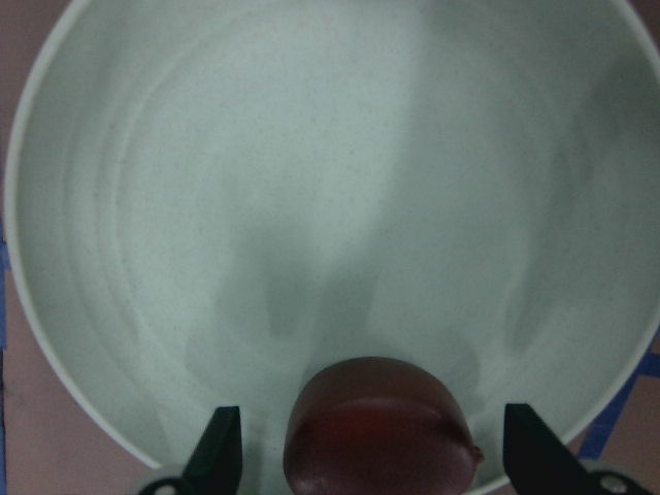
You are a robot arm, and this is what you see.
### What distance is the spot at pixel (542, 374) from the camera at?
Approximately 7 inches.

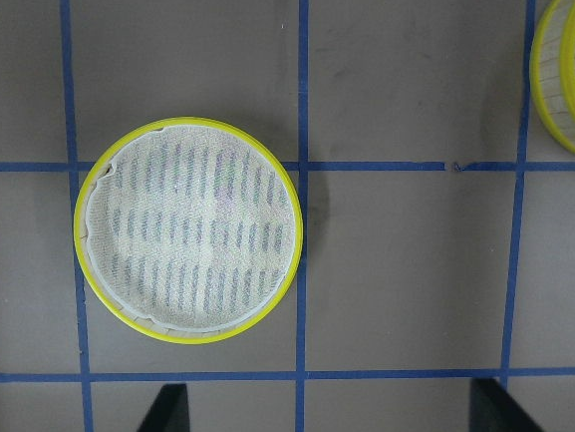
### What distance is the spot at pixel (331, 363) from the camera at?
Approximately 21 inches.

